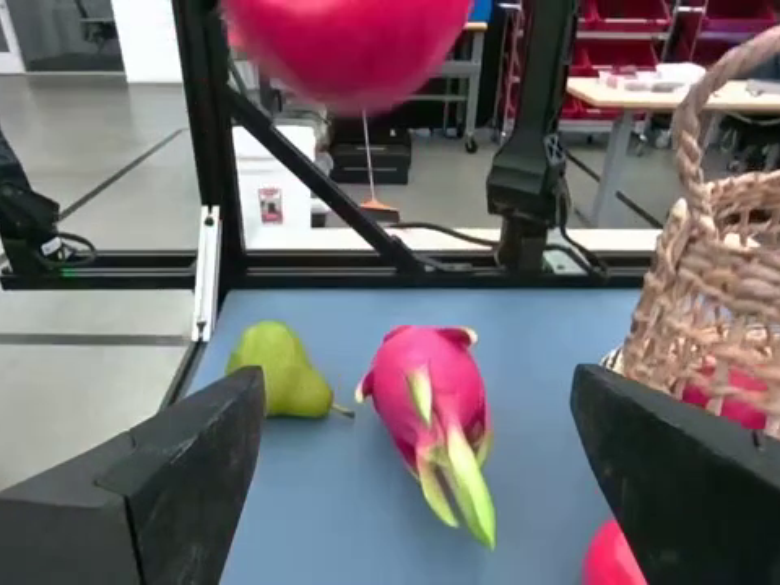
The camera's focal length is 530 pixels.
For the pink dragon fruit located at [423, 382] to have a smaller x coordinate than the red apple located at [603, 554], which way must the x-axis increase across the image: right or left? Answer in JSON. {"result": "right"}
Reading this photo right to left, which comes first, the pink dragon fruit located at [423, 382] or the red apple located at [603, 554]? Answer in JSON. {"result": "the red apple"}
